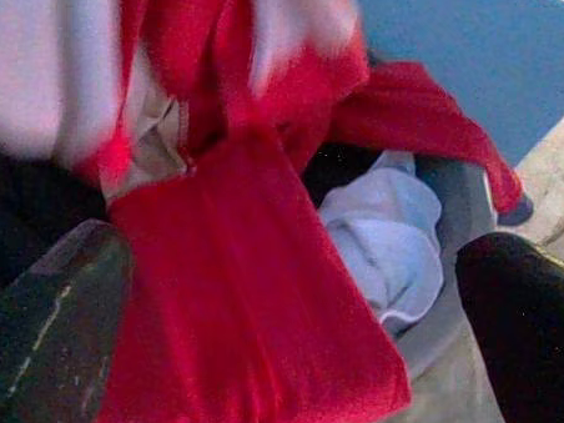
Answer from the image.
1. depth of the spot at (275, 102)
0.24 m
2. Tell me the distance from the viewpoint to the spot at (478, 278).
0.09 m
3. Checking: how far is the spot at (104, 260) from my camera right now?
0.08 m
